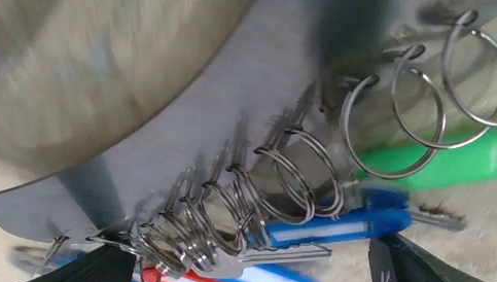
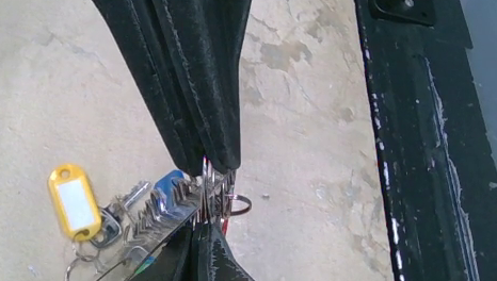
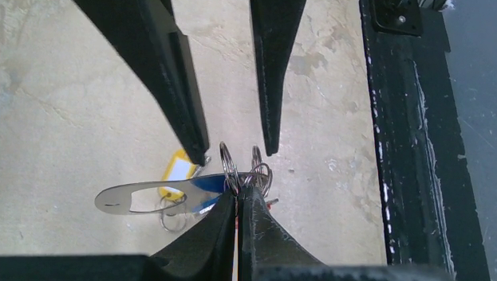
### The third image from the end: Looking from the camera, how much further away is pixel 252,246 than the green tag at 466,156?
0.035 m.

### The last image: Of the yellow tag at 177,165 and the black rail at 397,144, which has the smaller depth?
The yellow tag.

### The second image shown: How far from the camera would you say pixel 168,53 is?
0.093 m.

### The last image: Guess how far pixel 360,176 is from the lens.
0.350 m.

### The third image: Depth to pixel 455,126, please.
0.395 m.

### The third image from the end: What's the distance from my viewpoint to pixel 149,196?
0.129 m.

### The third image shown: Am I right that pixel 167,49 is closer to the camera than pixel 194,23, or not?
Yes.

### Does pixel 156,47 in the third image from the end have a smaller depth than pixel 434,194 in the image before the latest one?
Yes.

